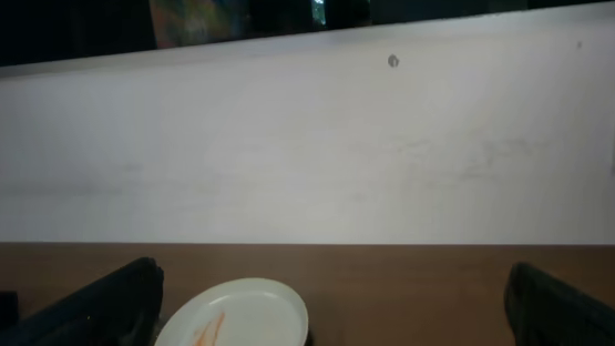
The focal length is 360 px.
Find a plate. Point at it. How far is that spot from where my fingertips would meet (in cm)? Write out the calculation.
Where the fingertips would meet: pixel (330, 277), depth ~ 9.5 cm
Plate: pixel (237, 314), depth ~ 48.8 cm
Ahead = object depth - fingertip depth = 48.8 - 9.5 = 39.3 cm
Right of the fingertips ~ -12.8 cm
Down from the fingertips ~ 19.6 cm
Distance = sqrt(ahead**2 + right**2 + down**2) = sqrt(39.3**2 + (-12.8)**2 + 19.6**2) = 45.7 cm
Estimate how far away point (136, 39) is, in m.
0.687
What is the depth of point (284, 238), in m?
0.706
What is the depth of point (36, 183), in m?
0.772
